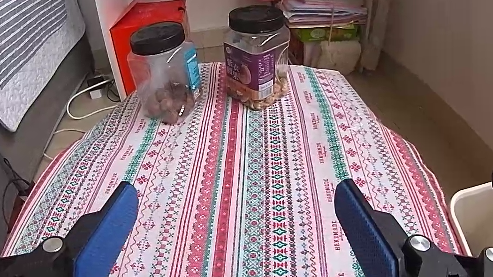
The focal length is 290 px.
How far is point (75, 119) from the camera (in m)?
0.971
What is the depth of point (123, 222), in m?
0.095
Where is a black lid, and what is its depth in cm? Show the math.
Location: (256, 18)
Endpoints: (228, 19), (284, 19)
Size in pixels = 284 - 228 = 56 px
Actual size ≈ 9.1 cm
Depth = focal length × actual size / size in pixels = 290 × 9.1 / 56 = 47.1 cm
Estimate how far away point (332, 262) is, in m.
0.283
